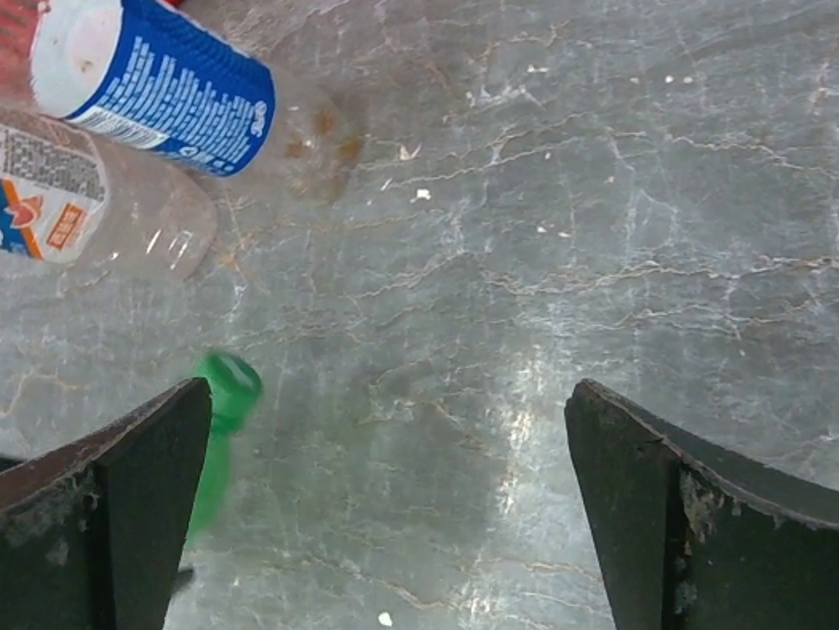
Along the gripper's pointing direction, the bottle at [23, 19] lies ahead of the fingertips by 12 centimeters.
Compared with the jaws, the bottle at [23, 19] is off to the left.
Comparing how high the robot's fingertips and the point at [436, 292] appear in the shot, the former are lower.
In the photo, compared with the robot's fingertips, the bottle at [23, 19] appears higher.
